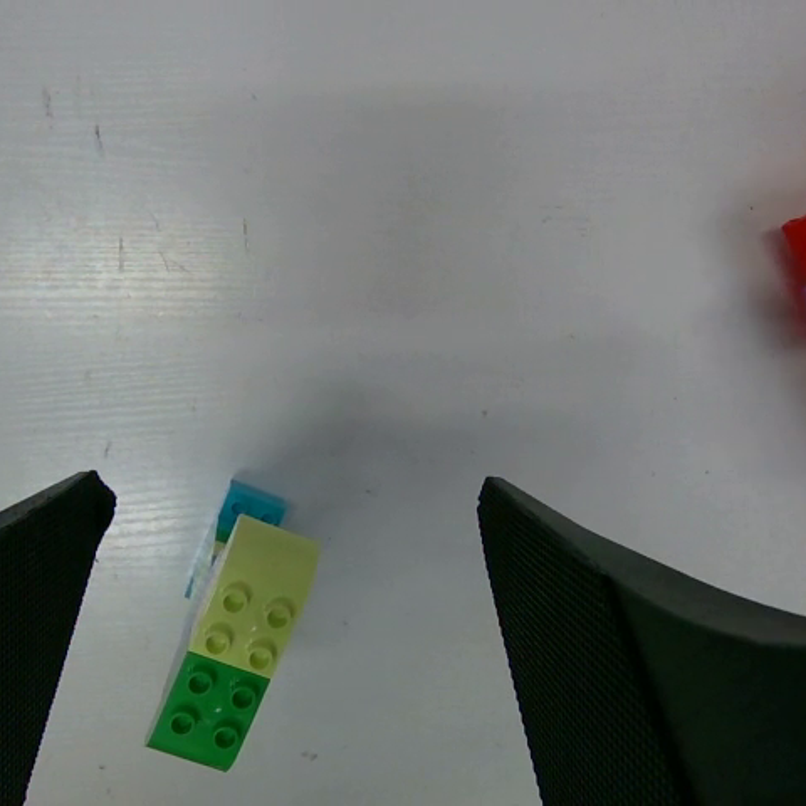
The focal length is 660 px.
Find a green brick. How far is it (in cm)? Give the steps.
Position in the image: (214, 697)
Endpoints: (166, 695), (247, 729)
Size in pixels = sqrt((247 - 166)**2 + (729 - 695)**2) = 88 px
Real size ~ 3.1 cm
Depth = focal length * real size / size in pixels = 660 * 3.1 / 88 = 23.2 cm
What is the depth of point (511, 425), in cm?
36.4
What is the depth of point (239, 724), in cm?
23.1
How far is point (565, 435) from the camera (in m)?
0.368
